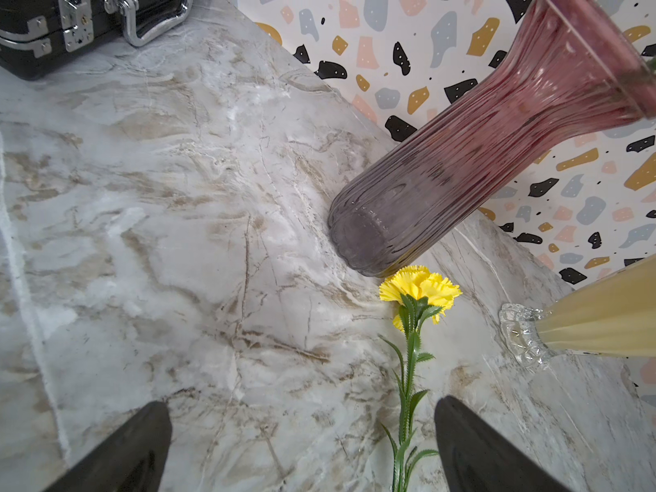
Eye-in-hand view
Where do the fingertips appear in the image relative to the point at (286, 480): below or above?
In the image, the fingertips are above the point at (286, 480).

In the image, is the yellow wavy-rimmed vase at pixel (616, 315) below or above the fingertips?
The yellow wavy-rimmed vase at pixel (616, 315) appears above the fingertips in the image.

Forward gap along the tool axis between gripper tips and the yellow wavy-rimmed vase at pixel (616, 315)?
16.2 cm more.

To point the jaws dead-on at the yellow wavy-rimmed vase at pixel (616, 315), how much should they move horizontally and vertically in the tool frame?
Shift 32.0 cm right and 8.8 cm down.

